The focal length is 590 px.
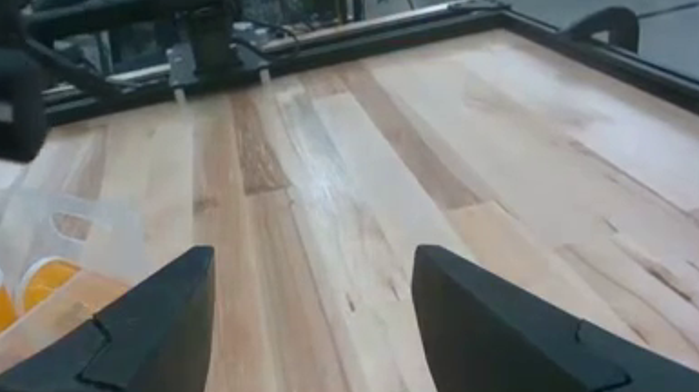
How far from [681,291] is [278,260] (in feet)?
0.743

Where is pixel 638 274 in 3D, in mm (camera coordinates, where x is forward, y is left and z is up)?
(350, -155, -43)

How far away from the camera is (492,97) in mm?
588

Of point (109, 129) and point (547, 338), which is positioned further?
point (109, 129)

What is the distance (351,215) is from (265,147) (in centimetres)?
15.6

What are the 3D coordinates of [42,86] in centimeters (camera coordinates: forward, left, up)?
(28.4, 15.9, 5.7)

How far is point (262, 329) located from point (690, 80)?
0.413 meters

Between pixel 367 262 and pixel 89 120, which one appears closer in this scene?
pixel 367 262

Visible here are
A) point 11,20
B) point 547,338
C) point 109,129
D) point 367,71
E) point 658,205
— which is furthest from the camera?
point 367,71

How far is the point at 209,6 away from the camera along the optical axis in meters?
0.671

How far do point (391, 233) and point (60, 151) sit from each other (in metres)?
0.413

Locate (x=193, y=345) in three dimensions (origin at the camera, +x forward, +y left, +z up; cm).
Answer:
(8.4, 2.3, -2.2)

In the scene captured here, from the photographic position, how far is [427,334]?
10.3cm

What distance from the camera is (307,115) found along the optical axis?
610mm

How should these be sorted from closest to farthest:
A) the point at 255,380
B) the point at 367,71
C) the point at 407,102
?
the point at 255,380 < the point at 407,102 < the point at 367,71

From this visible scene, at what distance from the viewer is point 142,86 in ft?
2.331

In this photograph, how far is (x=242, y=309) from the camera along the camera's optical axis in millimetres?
356

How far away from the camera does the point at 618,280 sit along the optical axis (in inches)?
13.66

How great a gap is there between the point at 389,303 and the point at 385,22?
21.57 inches

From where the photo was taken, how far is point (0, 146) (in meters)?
0.283

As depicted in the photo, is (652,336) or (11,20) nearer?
(652,336)

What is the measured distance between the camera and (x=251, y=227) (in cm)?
43.6

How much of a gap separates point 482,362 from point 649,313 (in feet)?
0.902
